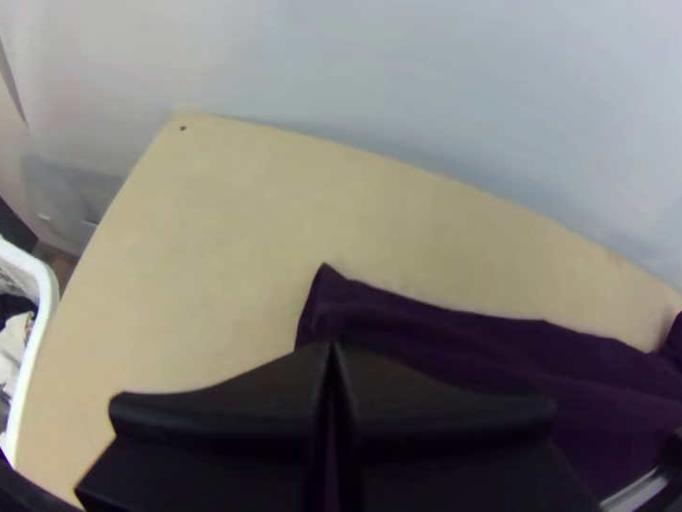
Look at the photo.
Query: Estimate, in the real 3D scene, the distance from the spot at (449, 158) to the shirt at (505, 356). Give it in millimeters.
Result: Approximately 211 millimeters.
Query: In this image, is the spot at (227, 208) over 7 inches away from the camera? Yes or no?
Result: Yes.
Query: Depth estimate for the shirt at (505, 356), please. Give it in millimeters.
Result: About 242 millimeters from the camera.
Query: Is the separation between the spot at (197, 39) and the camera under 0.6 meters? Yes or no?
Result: Yes.
